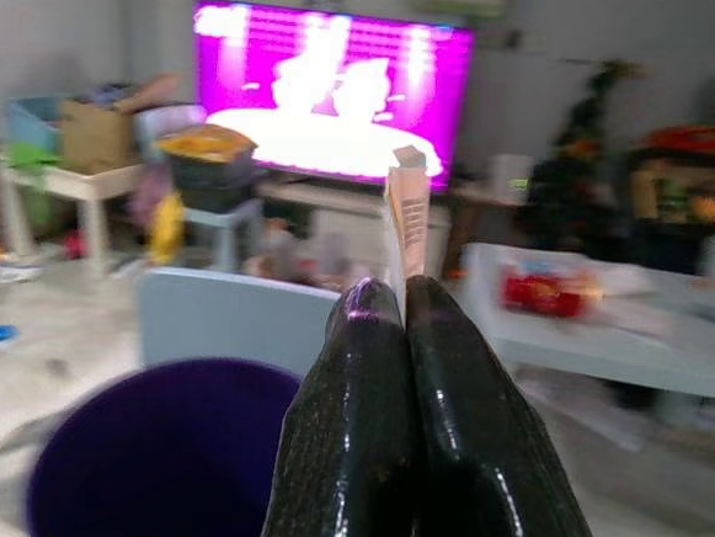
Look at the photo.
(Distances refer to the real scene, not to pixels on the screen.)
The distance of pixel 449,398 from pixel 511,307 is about 1.028 m.
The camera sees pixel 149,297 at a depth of 0.684 m.
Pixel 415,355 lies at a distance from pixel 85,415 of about 0.509 m.
